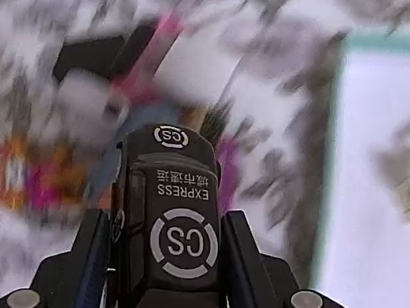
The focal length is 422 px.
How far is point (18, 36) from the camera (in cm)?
36.0
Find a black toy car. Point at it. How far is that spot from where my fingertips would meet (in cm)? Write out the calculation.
Where the fingertips would meet: at (162, 227), depth ≈ 12.9 cm
Black toy car: at (169, 238), depth ≈ 10.0 cm
Forward = object depth - fingertip depth = 10.0 - 12.9 = -2.9 cm
Right of the fingertips ≈ 0.1 cm
Down from the fingertips ≈ -0.5 cm
Distance = √(forward² + right² + down²) = √((-2.9)² + 0.1² + (-0.5)²) = 2.9 cm
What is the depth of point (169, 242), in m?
0.099
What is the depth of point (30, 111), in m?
0.308
